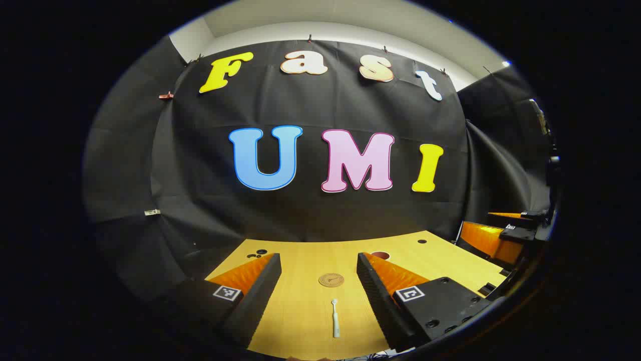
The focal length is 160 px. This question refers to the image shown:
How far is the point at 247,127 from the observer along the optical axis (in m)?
0.631

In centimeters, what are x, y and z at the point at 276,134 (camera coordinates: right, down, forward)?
(-18.9, -24.9, 65.3)

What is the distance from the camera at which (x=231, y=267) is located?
1.552ft

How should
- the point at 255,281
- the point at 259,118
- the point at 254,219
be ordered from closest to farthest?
1. the point at 255,281
2. the point at 259,118
3. the point at 254,219

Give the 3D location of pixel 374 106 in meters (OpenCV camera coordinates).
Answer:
(0.270, -0.438, 0.679)

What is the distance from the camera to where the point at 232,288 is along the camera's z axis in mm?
74

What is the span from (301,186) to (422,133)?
2.364 ft

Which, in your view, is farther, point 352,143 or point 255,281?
point 352,143

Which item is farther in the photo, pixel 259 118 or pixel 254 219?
pixel 254 219

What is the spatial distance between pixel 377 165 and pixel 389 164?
2.67 inches

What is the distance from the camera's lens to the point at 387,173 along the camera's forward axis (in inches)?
28.72

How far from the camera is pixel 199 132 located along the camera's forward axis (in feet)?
1.953

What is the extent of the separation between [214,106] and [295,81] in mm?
432

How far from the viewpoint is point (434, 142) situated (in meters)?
0.719

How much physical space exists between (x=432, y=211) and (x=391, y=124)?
0.634 metres

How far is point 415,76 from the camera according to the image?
64.6 centimetres

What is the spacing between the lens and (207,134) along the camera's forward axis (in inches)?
23.78
